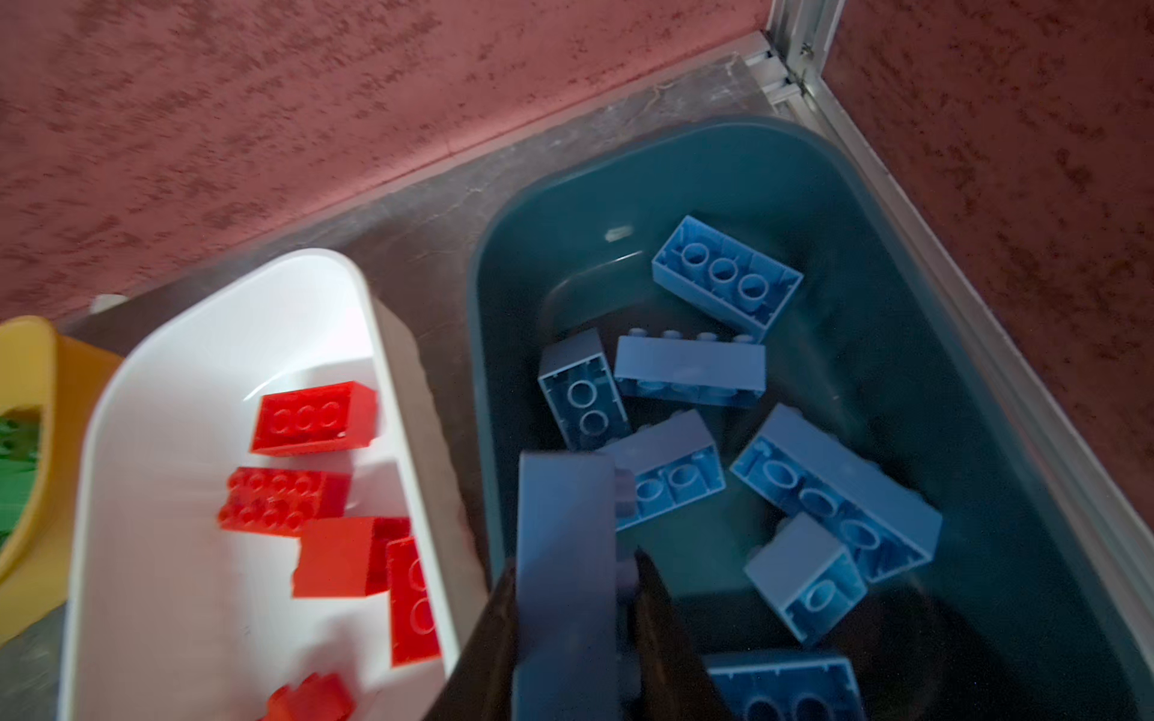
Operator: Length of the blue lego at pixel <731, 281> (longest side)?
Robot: 6.5 cm
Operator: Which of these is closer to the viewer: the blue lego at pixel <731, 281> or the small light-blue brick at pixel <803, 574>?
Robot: the small light-blue brick
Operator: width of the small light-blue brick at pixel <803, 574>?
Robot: 3.2 cm
